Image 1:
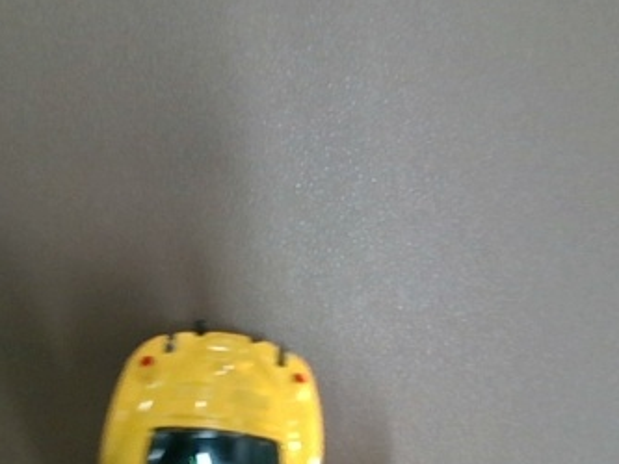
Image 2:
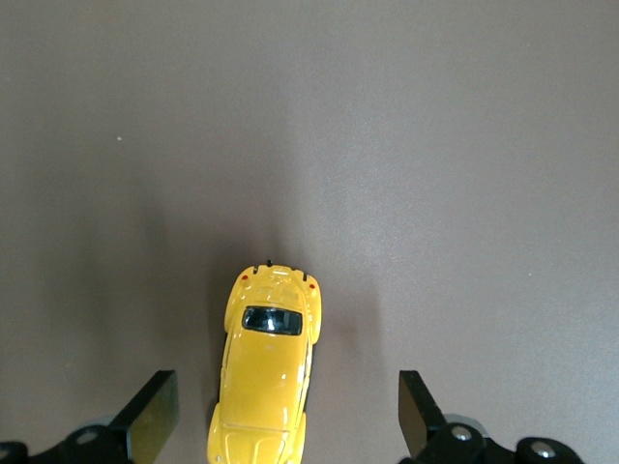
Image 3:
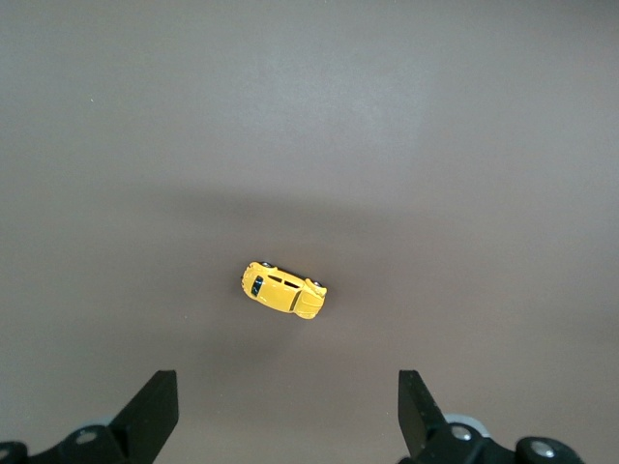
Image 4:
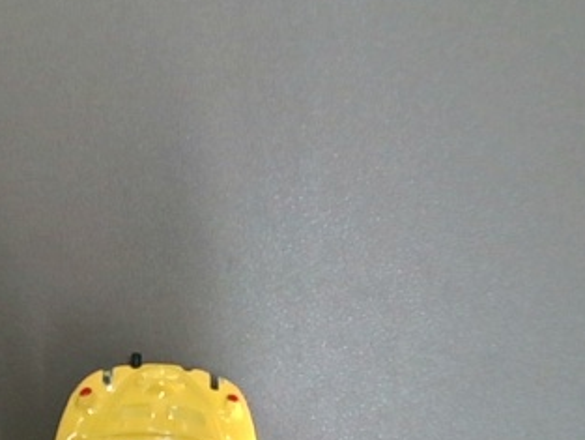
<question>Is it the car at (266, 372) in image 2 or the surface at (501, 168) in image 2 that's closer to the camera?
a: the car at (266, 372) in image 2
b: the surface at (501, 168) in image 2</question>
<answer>a</answer>
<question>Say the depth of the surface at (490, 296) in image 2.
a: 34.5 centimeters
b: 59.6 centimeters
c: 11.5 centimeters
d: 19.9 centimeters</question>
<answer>d</answer>
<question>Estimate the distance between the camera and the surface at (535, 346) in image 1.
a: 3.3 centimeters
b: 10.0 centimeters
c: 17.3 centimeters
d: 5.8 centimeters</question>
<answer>c</answer>
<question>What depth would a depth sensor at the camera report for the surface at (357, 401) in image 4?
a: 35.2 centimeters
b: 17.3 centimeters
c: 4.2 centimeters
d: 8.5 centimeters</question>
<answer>b</answer>
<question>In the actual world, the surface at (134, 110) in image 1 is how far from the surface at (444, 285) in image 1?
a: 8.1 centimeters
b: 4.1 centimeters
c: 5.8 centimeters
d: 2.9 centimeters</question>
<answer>a</answer>
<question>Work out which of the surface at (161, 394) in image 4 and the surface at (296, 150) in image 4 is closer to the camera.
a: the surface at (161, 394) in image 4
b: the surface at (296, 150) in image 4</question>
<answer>a</answer>
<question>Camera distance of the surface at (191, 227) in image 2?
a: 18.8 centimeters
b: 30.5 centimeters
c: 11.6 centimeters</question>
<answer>a</answer>
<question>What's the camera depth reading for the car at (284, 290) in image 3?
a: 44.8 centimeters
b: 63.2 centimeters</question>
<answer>a</answer>
